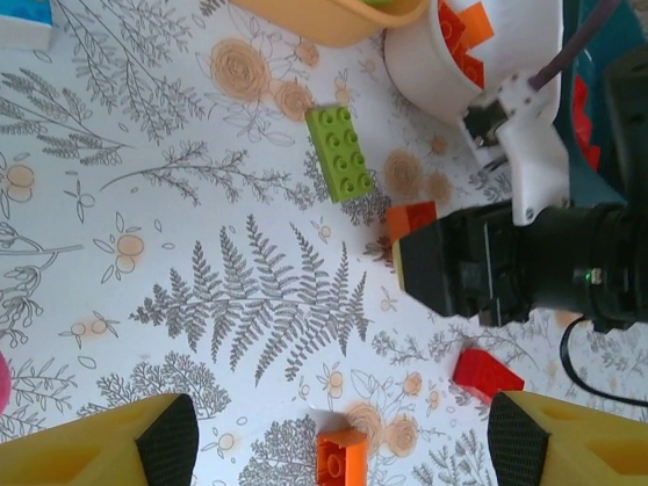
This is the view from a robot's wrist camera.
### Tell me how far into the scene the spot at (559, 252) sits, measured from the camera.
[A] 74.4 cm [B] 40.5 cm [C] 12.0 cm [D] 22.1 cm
D

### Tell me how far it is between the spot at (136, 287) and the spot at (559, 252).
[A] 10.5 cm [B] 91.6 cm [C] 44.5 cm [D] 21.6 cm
D

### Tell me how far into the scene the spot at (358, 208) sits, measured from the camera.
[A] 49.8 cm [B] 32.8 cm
B

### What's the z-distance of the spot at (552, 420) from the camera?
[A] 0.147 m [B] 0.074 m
B

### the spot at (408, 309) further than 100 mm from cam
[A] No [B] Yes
B

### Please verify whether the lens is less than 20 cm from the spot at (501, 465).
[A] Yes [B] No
A

